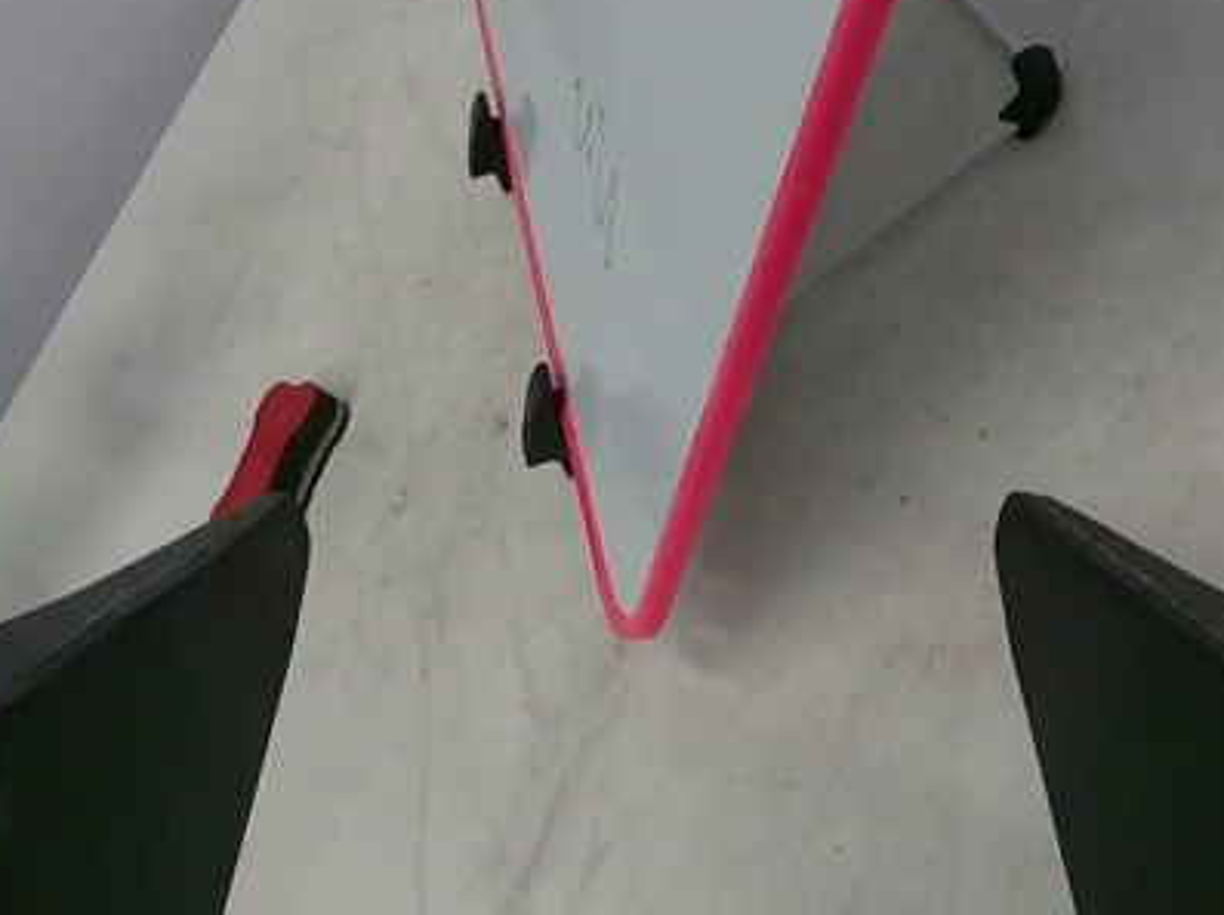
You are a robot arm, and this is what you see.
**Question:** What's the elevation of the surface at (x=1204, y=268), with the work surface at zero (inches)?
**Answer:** 0.0 inches

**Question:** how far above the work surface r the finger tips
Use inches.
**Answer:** 5.0 inches

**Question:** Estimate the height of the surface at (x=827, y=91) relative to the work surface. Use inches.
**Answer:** 4.7 inches

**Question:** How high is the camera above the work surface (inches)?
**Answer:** 9.0 inches

